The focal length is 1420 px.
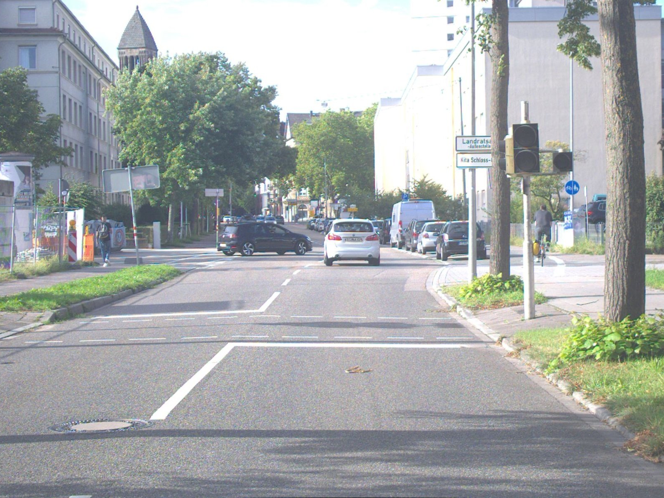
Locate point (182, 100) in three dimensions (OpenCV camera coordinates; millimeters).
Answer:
(-8412, -8315, 79986)

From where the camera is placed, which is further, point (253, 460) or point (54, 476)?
point (253, 460)

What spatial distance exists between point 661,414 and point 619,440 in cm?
54

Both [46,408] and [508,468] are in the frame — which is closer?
[508,468]

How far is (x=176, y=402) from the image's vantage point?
41.1ft

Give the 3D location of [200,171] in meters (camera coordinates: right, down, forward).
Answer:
(-7.33, -4.28, 79.48)

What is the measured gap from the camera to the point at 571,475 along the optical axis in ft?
29.7

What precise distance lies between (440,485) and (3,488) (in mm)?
2619

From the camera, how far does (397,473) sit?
905 centimetres

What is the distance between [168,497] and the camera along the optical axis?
8091mm

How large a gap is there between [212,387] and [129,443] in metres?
3.47

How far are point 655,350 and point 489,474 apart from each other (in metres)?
5.09

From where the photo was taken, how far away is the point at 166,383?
47.1ft

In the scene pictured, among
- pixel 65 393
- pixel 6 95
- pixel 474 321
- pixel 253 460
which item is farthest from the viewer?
pixel 6 95

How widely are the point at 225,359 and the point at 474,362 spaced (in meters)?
2.96

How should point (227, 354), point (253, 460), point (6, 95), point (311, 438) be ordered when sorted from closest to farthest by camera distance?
point (253, 460) < point (311, 438) < point (227, 354) < point (6, 95)

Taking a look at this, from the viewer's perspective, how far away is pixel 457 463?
30.9 ft

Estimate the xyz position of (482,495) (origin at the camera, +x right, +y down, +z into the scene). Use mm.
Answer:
(879, 1431, 8301)

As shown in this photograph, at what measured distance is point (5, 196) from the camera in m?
44.4

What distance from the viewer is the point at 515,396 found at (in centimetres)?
1323

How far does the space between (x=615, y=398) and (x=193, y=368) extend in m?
5.51

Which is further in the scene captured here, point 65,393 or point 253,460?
point 65,393

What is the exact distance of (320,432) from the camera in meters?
10.8
